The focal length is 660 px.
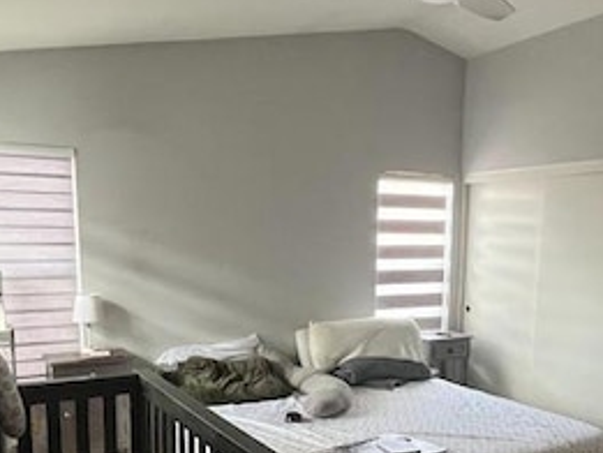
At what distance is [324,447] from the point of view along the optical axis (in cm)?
309

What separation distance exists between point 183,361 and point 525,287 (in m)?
2.59

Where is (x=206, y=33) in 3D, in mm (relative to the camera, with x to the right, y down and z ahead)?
(-586, -1186, 4550)

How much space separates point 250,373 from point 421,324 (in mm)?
1900

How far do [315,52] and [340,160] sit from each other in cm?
78

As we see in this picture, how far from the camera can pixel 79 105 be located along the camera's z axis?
4363 millimetres

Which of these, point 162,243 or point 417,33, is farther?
point 417,33

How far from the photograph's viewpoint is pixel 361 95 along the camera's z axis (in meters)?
5.19

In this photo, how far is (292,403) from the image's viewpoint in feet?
12.9

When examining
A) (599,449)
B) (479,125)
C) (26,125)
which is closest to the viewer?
(599,449)

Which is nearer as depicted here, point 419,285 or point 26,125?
point 26,125

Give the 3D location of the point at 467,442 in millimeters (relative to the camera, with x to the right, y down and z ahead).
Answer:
(848, 1103, 3140)

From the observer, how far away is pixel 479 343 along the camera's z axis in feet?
17.3

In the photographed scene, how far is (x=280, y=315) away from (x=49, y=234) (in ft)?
5.39

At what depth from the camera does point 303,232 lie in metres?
4.98

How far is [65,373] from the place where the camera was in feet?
12.7

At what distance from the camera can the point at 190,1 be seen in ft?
12.2

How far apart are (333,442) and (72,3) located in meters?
2.46

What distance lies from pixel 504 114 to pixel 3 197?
11.6ft

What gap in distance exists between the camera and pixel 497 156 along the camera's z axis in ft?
17.0

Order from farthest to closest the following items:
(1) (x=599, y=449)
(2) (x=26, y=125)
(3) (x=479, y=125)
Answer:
(3) (x=479, y=125), (2) (x=26, y=125), (1) (x=599, y=449)

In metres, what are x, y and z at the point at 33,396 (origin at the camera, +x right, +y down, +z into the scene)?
(-1.12, 0.73, 2.75)

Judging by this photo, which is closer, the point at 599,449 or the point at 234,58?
the point at 599,449
